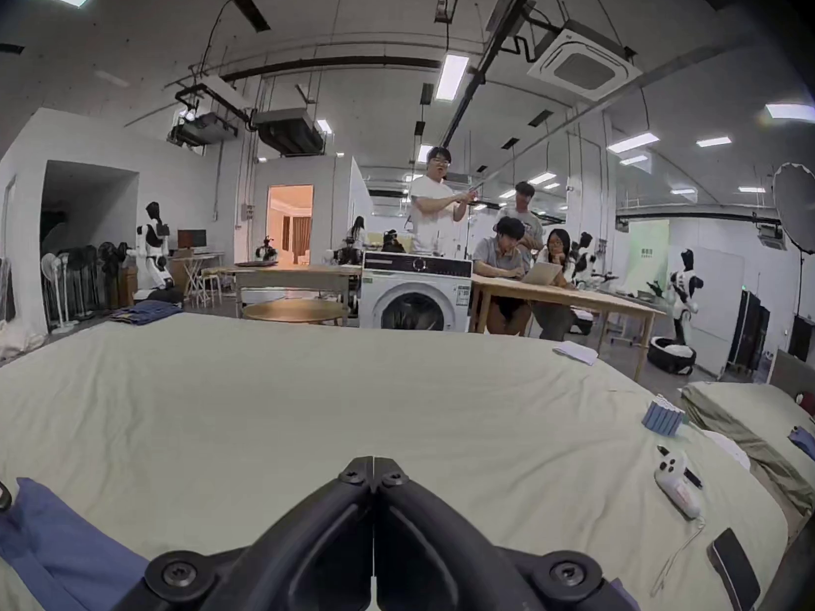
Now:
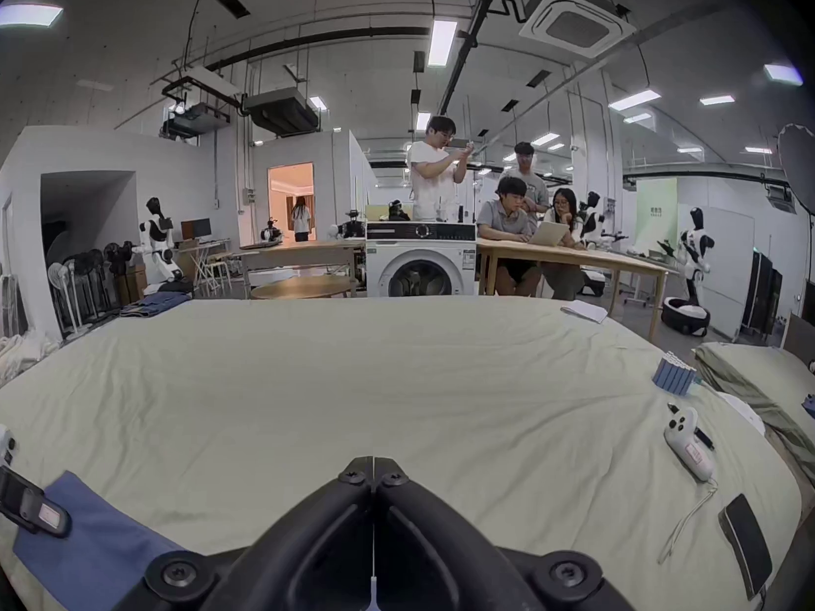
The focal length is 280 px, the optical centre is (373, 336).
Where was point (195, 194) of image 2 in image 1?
[194, 204]
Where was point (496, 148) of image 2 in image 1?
[493, 184]
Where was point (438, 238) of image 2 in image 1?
[434, 273]
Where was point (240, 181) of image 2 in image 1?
[240, 196]
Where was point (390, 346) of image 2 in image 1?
[387, 380]
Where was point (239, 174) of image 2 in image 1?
[240, 189]
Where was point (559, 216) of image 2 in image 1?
[552, 255]
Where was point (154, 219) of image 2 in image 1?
[152, 223]
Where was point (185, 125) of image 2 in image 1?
[193, 133]
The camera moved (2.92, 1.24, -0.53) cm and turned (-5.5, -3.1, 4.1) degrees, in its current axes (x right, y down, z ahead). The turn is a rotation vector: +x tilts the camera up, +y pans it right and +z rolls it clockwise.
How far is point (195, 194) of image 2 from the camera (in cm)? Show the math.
In image 1: (194, 204)
Lens distortion: too large to triangulate
Depth by eye ~ 456.9 cm
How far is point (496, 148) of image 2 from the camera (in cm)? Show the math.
In image 1: (493, 184)
Lens distortion: too large to triangulate
Depth by eye ~ 713.0 cm
